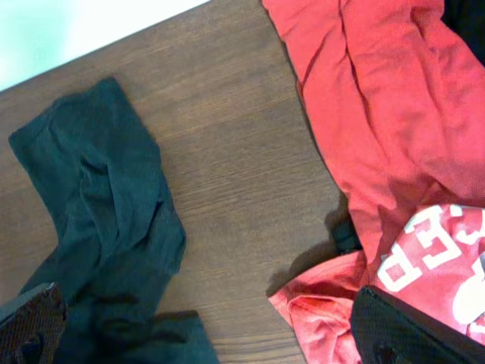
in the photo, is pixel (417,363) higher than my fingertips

No.

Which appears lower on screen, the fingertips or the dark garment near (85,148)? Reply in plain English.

The fingertips are lower in the frame.

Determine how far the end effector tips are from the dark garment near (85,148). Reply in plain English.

Measured from the fingertips, the dark garment near (85,148) is 353 millimeters away.

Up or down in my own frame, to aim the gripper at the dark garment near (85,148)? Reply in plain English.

To aim directly at the dark garment near (85,148), the end effector must shift, in its own frame, down.

